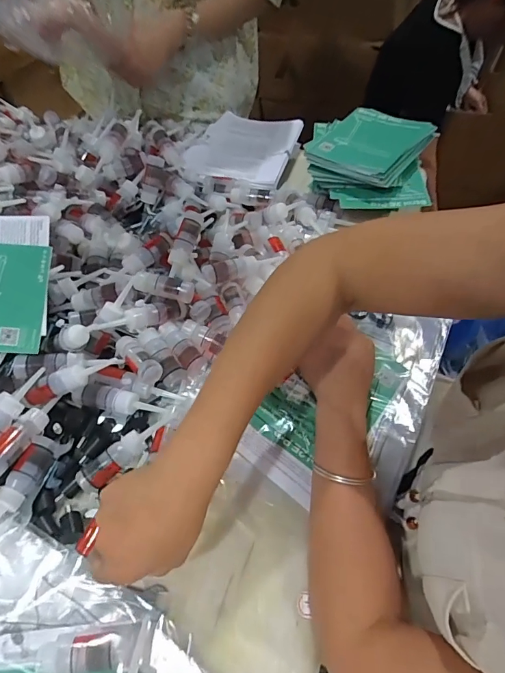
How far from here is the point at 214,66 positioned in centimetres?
78.9

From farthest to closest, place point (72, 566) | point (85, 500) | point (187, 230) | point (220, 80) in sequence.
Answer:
1. point (220, 80)
2. point (187, 230)
3. point (85, 500)
4. point (72, 566)

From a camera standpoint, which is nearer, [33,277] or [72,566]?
[72,566]

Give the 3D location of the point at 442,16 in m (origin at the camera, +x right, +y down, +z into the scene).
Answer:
(0.540, -0.910, 1.198)

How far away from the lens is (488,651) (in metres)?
0.24

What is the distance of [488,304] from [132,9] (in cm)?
77.6

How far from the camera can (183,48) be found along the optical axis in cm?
73.2

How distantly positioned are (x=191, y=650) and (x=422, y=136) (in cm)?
73.1

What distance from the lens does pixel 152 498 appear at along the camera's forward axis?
30.9cm

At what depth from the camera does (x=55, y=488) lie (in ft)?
1.38

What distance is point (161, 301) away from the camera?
50.4cm

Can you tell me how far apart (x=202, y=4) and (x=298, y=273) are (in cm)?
70.9

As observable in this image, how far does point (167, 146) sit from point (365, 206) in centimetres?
34.3

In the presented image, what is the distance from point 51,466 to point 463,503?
0.38 meters

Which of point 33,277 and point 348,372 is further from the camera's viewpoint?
point 33,277

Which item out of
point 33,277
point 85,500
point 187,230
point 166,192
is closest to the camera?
point 85,500

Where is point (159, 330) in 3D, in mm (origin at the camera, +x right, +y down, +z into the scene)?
(-108, -7, 492)

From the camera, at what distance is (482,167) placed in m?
1.33

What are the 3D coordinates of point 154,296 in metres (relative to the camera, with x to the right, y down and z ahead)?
(-0.118, -0.048, 0.507)

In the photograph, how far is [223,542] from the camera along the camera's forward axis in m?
0.40

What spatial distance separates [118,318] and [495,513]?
0.39 meters

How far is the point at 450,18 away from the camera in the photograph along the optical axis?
3.858ft

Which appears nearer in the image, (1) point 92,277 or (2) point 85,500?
(2) point 85,500
